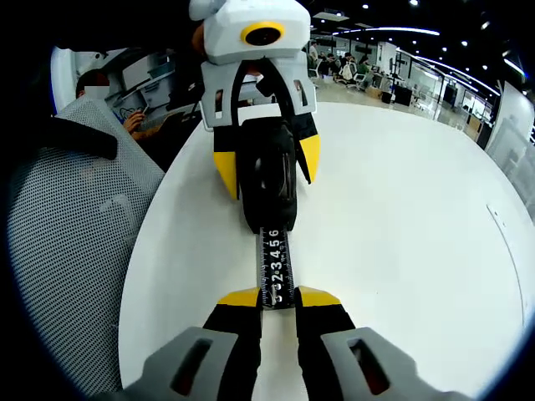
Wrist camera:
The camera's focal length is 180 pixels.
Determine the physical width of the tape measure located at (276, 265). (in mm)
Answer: Looks like 23 millimeters.
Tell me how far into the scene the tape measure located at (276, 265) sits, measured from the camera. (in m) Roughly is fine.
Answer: Maybe 0.13 meters.
